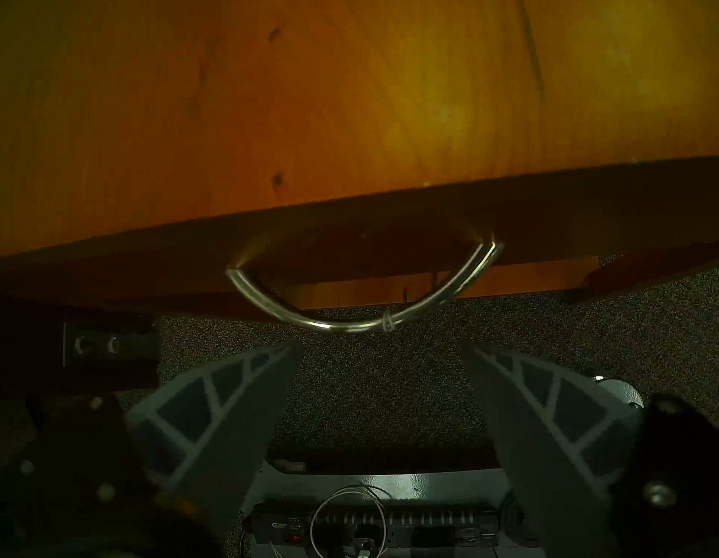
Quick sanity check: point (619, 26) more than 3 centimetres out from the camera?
Yes.
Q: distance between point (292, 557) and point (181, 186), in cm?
Around 65.0 centimetres.
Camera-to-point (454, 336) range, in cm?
Somewhere near 64.6 centimetres.
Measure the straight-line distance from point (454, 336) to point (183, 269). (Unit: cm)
Around 56.8 centimetres, point to point.
